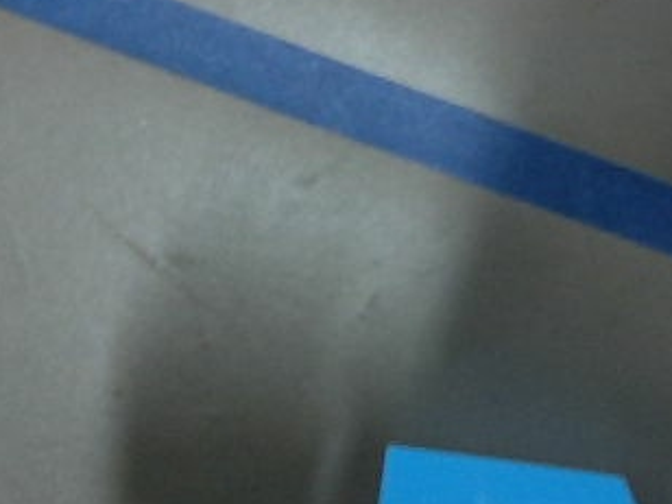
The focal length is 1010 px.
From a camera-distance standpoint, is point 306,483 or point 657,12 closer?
point 657,12

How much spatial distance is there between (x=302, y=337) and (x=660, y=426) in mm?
57

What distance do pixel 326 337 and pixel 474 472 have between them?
3.0 centimetres

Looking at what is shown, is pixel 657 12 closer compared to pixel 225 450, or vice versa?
pixel 657 12

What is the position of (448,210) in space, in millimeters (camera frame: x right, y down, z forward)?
(17, -6, 149)

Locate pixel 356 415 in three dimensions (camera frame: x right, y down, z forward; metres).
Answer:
(0.003, 0.025, 0.158)

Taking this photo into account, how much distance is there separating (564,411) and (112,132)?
0.261ft

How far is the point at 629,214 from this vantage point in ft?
0.481

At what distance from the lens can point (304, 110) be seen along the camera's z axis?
0.148m

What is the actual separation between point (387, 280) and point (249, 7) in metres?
0.045

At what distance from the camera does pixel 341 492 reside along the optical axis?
161 mm

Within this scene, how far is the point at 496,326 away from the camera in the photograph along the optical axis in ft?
0.500

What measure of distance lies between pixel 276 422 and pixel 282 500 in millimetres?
13

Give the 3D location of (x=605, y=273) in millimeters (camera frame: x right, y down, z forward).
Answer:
(40, 3, 149)

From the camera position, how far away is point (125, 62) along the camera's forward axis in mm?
150

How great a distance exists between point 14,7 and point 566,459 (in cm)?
10.6

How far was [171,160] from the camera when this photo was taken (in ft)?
0.499

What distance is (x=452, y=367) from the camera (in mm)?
154

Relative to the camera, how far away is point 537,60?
143 mm

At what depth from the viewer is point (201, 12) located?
0.147 meters
